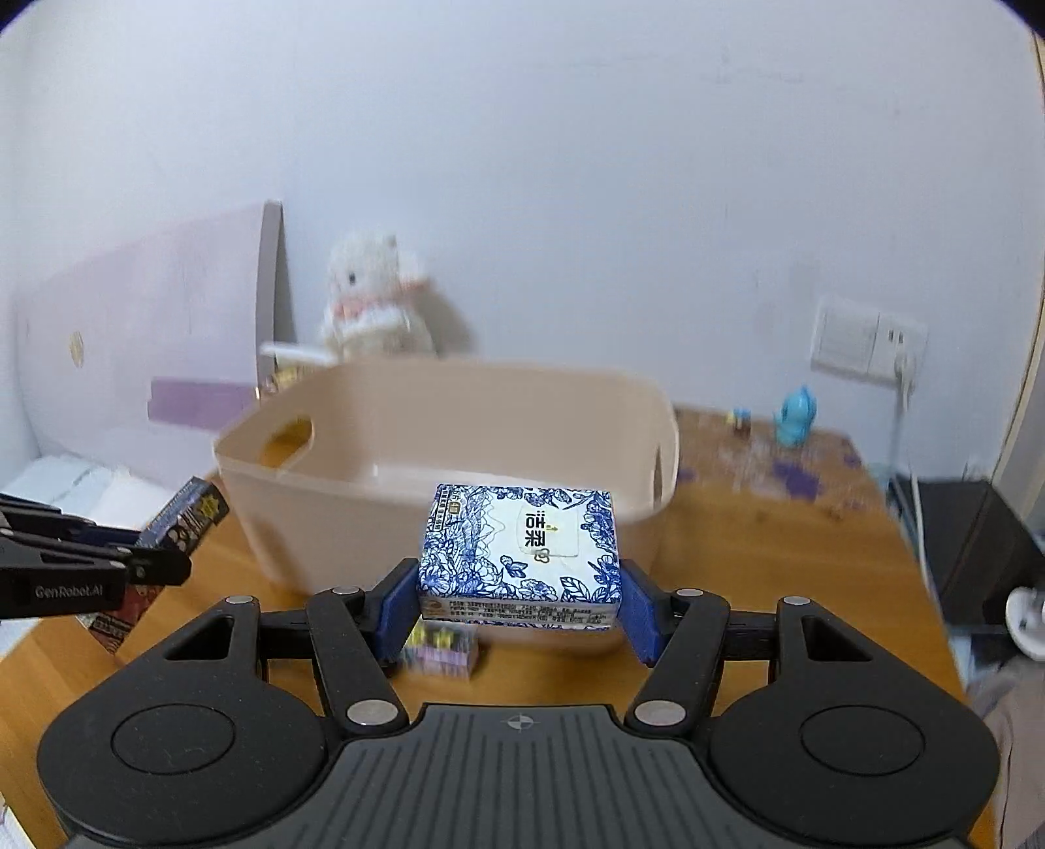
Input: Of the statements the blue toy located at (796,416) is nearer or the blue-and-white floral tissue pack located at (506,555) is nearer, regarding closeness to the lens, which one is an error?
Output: The blue toy is nearer.
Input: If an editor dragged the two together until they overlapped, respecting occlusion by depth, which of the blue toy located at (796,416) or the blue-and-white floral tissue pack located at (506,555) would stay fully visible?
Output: The blue-and-white floral tissue pack.
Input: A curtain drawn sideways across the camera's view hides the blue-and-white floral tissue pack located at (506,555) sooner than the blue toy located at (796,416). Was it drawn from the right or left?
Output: Left.
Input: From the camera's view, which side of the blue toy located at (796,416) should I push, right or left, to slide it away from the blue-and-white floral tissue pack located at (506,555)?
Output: Left.
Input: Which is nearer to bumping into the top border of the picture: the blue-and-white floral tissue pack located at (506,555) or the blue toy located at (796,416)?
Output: The blue toy.
